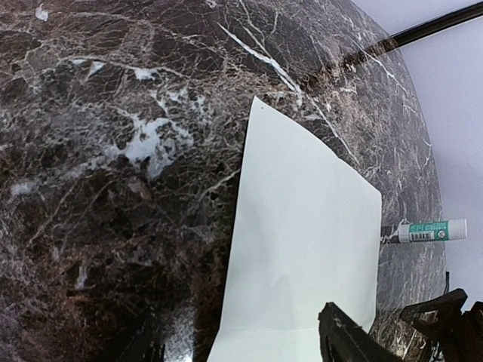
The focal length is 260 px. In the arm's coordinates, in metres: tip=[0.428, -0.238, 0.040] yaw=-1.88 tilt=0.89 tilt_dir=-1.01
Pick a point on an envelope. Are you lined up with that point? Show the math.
Envelope: pixel (304, 253)
Where the gripper would land, going straight down: (208, 306)
Error right in the picture ≈ 0.071 m
Error up in the picture ≈ 0.022 m
Picture right, in the arm's axes = (cos(yaw), sin(yaw)) = (cos(-1.88), sin(-1.88)) = (-0.304, -0.953)
Picture up, in the arm's axes = (-sin(yaw), cos(yaw)) = (0.953, -0.304)
Move = error right × picture right + error up × picture up = 0.071 × (-0.304, -0.953) + 0.022 × (0.953, -0.304) = (-0.001, -0.074) m
Target = tip + move = (0.428, -0.238) + (-0.001, -0.074) = (0.427, -0.312) m
Distance to move = √((-0.001)² + (-0.074)²) = 0.074 m
Lined up (within 0.02 m)? 0.074 ≥ 0.02, so no
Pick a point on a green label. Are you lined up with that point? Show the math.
Green label: pixel (432, 231)
Where the gripper would land, going straight down: (208, 306)
Error right in the picture ≈ 0.266 m
Error up in the picture ≈ 0.024 m
Picture right, in the arm's axes = (cos(yaw), sin(yaw)) = (cos(-1.88), sin(-1.88)) = (-0.304, -0.953)
Picture up, in the arm's axes = (-sin(yaw), cos(yaw)) = (0.953, -0.304)
Move = error right × picture right + error up × picture up = 0.266 × (-0.304, -0.953) + 0.024 × (0.953, -0.304) = (-0.058, -0.261) m
Target = tip + move = (0.428, -0.238) + (-0.058, -0.261) = (0.370, -0.499) m
Distance to move = √((-0.058)² + (-0.261)²) = 0.267 m
Lined up (within 0.02 m)? 0.267 ≥ 0.02, so no
